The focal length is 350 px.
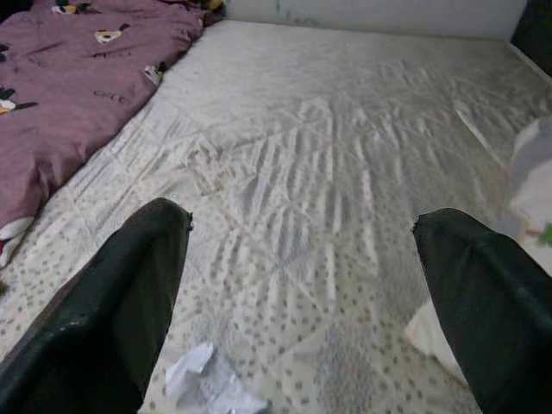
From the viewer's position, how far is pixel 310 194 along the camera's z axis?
612 mm

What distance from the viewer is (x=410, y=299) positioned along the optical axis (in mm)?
463

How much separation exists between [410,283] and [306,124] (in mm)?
434

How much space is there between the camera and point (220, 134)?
29.19 inches

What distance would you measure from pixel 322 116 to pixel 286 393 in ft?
1.990

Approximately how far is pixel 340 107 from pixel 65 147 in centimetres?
59.7

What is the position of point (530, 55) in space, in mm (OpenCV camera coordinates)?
(810, -475, 1119)

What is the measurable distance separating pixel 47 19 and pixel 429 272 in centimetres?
144.8

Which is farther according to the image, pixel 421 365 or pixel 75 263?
pixel 75 263

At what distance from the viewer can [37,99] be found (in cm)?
78.8

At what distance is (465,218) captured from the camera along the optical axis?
0.285ft

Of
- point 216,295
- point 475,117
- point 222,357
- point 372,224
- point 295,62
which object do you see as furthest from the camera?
point 295,62

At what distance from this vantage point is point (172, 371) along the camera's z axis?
38.2 cm

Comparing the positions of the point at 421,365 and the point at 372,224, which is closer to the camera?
the point at 421,365

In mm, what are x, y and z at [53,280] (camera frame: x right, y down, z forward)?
(-298, 102, 470)

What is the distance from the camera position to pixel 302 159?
27.05 inches

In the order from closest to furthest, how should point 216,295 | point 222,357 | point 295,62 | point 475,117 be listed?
point 222,357 → point 216,295 → point 475,117 → point 295,62

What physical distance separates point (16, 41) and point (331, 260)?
43.82 inches

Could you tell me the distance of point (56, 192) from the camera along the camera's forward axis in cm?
59.5

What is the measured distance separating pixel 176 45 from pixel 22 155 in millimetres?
596

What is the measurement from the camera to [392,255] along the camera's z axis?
519mm

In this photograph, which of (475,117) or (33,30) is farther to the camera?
(33,30)

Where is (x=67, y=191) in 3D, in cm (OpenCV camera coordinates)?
(-35.6, -2.1, 59.9)
